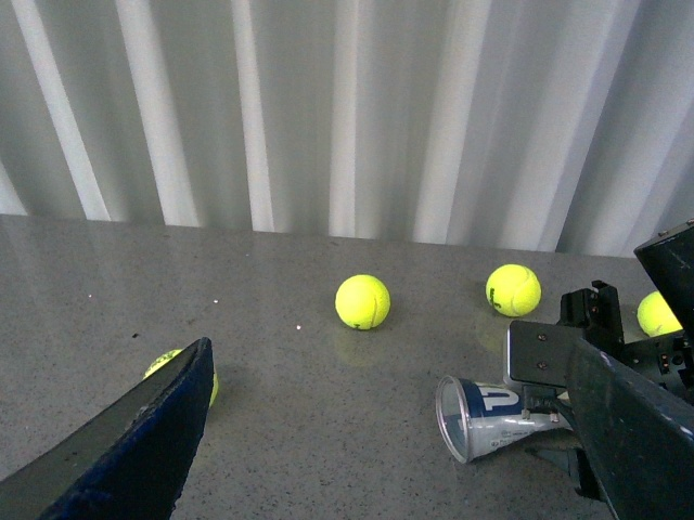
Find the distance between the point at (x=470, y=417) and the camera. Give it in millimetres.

355 mm

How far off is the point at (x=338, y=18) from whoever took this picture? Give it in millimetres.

576 mm

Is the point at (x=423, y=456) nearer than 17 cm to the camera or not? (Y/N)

N

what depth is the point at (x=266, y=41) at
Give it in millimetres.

593 mm

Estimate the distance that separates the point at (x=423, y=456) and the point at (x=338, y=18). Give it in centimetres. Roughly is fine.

54 cm

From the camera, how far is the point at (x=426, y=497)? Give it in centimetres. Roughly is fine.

36 cm

